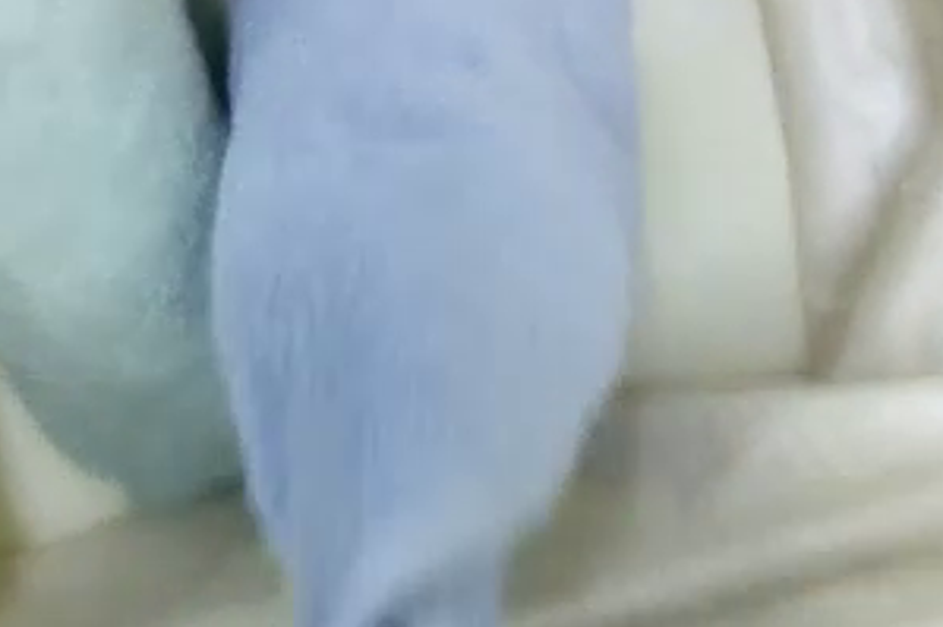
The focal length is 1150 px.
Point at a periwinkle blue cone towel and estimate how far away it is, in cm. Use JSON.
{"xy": [430, 168], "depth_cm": 16.8}
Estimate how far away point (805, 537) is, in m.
0.204
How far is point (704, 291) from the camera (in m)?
0.308
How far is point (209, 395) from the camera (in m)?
0.263
